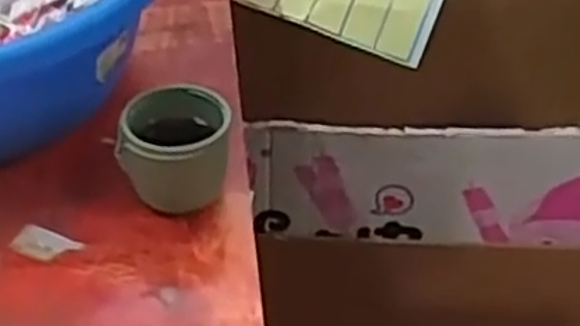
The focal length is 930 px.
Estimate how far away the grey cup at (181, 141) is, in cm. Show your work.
Endpoints: (173, 84), (173, 215)
Physical span ≈ 8.2 cm
Span in pixels = 215 − 84 = 131 px
Depth = focal length × physical span / span in pixels = 930 × 8.2 / 131 = 58.2 cm
